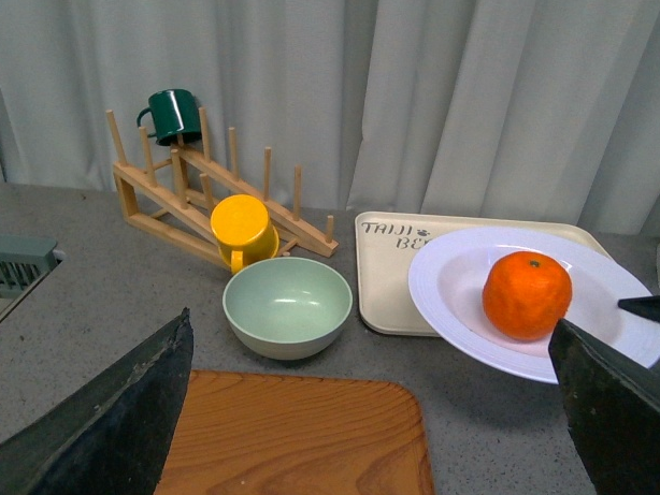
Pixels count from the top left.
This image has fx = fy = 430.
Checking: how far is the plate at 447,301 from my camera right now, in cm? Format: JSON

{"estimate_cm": 42.6}

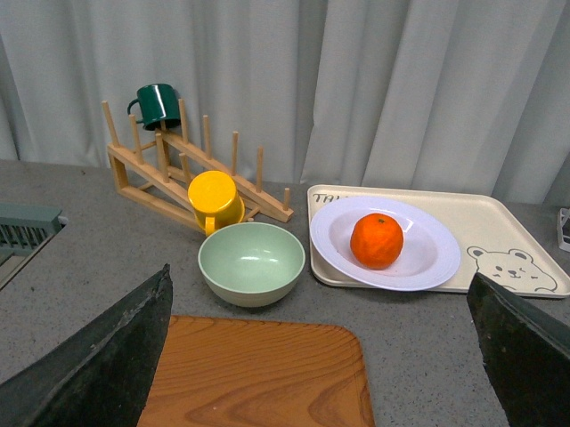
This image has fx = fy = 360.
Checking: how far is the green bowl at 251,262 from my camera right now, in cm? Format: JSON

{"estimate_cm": 50.9}

